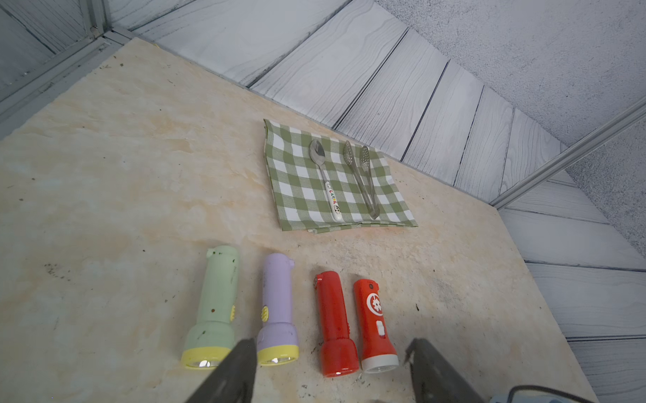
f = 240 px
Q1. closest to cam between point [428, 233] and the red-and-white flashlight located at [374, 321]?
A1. The red-and-white flashlight located at [374, 321] is closer.

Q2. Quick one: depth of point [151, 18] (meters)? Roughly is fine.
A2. Point [151, 18] sits about 0.44m away.

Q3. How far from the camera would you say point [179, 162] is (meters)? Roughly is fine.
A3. That's 0.35m.

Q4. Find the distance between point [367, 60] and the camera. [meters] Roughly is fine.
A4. 0.52m or so.

